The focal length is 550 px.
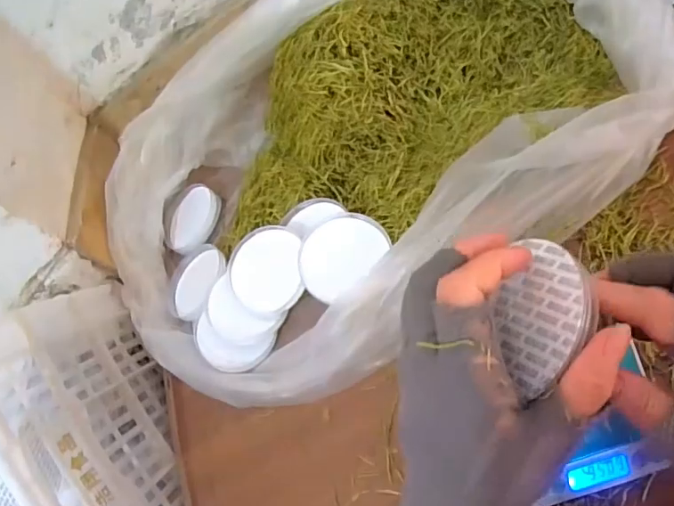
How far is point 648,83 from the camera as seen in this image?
381 millimetres

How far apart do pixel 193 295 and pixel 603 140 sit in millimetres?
438

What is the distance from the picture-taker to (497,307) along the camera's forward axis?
25.5 centimetres

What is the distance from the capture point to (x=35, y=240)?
0.56m

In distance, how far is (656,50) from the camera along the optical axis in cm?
37.4

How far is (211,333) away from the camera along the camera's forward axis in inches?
20.69

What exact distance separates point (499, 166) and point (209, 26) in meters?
0.50

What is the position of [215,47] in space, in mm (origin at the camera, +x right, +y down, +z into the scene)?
(-150, -234, 588)

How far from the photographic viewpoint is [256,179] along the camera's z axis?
2.051 ft

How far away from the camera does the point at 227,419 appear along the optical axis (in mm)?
520

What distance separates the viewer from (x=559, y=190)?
1.356 feet

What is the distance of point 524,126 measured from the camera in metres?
0.43

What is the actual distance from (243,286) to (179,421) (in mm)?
166

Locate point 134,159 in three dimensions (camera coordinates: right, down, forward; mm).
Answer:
(-247, -117, 623)

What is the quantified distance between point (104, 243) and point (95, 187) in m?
0.09

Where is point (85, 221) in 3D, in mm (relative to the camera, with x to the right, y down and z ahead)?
(-307, -48, 612)
